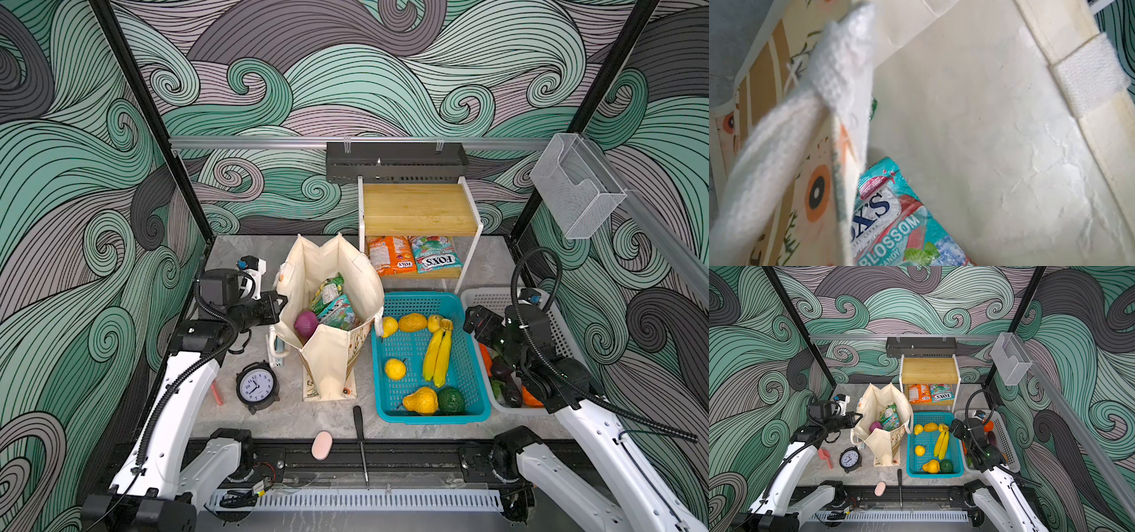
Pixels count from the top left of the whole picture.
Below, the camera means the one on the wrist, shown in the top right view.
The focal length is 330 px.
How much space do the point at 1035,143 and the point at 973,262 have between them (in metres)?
0.108

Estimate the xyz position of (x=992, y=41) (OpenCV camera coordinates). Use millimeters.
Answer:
(42, -54, 231)

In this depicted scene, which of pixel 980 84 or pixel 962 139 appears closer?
pixel 980 84

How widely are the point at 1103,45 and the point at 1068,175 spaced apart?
84 mm

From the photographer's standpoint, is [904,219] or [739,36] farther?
[739,36]

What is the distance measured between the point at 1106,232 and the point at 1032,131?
0.083 meters

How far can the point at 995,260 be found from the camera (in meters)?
0.292

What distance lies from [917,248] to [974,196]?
0.065m

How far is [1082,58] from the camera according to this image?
21.9 centimetres

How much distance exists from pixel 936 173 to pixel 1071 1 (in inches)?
6.15

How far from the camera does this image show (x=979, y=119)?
10.54 inches

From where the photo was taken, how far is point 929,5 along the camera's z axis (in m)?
0.204

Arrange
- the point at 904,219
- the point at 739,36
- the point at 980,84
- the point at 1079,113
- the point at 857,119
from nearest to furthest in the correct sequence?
the point at 857,119
the point at 1079,113
the point at 980,84
the point at 904,219
the point at 739,36

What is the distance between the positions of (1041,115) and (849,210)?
0.634 ft

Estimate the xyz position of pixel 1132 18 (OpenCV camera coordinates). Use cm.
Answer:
(43.0, -22.0, 82.1)

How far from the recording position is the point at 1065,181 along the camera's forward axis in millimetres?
258

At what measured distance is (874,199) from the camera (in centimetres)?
28.4

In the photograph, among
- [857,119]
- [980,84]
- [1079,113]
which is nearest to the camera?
[857,119]

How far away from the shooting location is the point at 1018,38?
0.222m

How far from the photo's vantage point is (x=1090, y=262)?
0.261 meters

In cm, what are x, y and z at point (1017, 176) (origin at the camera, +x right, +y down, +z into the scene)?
(6.9, 3.3, 27.0)

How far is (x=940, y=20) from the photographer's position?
235 millimetres

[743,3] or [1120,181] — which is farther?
[743,3]
